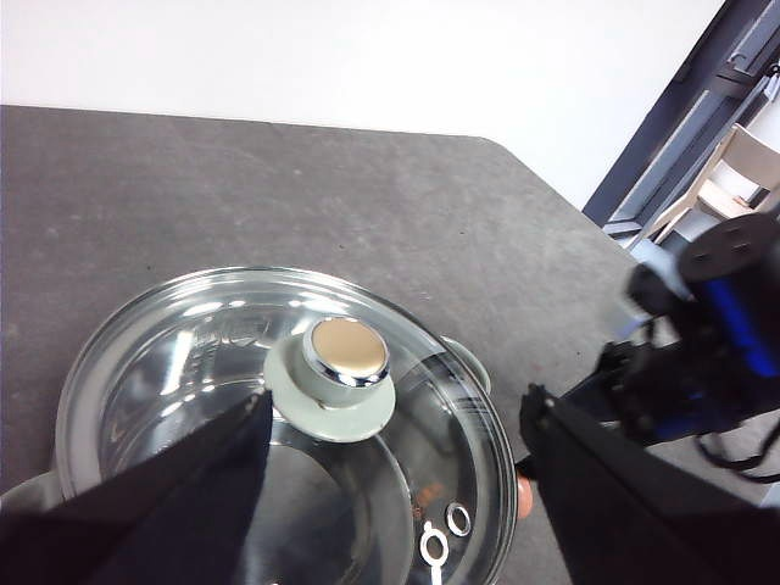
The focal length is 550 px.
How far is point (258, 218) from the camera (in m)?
0.640
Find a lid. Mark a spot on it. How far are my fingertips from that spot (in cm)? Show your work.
Where the fingertips would meet: at (398, 404), depth: about 13.3 cm
Lid: at (388, 488), depth: about 37.9 cm
Forward = object depth - fingertip depth = 37.9 - 13.3 = 24.6 cm
Right of the fingertips: about -0.7 cm
Down from the fingertips: about 10.7 cm
Straight-line distance = sqrt(forward^2 + right^2 + down^2) = sqrt(24.6^2 + (-0.7)^2 + 10.7^2) = 26.8 cm
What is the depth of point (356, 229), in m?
0.703
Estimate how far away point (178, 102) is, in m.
0.726
